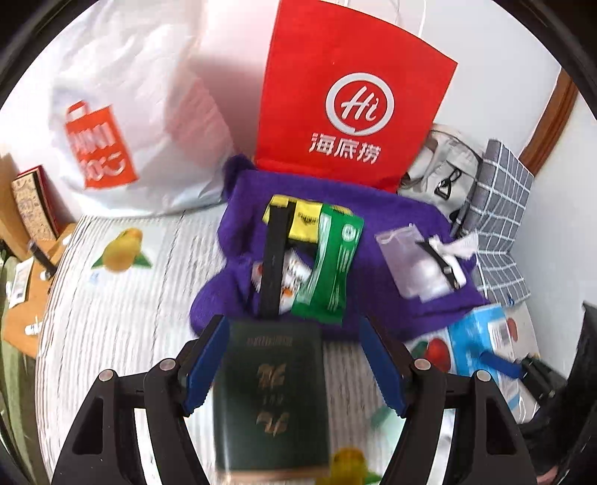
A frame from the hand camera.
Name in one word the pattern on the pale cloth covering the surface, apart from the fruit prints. stripes
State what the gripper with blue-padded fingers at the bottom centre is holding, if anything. nothing, it is open
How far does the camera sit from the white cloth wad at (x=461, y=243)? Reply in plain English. From the look of it, the white cloth wad at (x=461, y=243) is 269 mm from the camera.
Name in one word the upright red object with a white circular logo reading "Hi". bag
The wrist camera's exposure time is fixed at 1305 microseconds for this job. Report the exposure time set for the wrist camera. The wrist camera's exposure time is set to 1305 microseconds.
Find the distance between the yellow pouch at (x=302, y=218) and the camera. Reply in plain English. The yellow pouch at (x=302, y=218) has a depth from the camera of 274 mm.
